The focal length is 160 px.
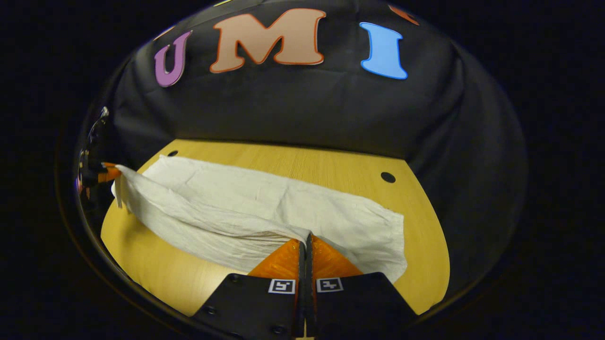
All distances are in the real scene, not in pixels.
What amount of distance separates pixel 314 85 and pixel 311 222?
1.244 feet

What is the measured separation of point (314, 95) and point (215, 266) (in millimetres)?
495

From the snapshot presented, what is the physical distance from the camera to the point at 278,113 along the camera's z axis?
417 millimetres

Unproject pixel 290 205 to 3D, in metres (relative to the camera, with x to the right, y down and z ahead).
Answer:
(-0.028, 0.078, 0.317)

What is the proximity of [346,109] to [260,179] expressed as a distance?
32.6cm

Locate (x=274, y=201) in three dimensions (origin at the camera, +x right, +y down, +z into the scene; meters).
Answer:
(-0.063, 0.068, 0.320)

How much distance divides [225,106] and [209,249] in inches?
17.68

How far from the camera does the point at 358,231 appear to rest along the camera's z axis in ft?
0.883

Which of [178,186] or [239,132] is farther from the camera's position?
[239,132]

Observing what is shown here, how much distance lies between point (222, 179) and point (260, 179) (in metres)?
0.105

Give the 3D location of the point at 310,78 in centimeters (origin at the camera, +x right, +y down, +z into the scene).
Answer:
(1.8, -28.1, 32.1)

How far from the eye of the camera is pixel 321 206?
0.318 m

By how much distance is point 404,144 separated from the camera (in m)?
0.470

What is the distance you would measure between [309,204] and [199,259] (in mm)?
263

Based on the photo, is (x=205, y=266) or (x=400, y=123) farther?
(x=400, y=123)

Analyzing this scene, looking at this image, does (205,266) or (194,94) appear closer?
(205,266)

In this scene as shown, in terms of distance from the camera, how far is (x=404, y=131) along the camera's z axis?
420mm

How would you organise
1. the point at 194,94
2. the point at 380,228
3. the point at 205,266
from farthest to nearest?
the point at 194,94 > the point at 380,228 > the point at 205,266

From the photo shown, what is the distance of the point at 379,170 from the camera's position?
0.482 metres

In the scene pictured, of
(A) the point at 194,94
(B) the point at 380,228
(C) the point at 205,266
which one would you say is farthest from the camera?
(A) the point at 194,94

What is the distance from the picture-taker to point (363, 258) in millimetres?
213

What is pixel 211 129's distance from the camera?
47.0 centimetres

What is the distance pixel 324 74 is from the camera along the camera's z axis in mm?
308
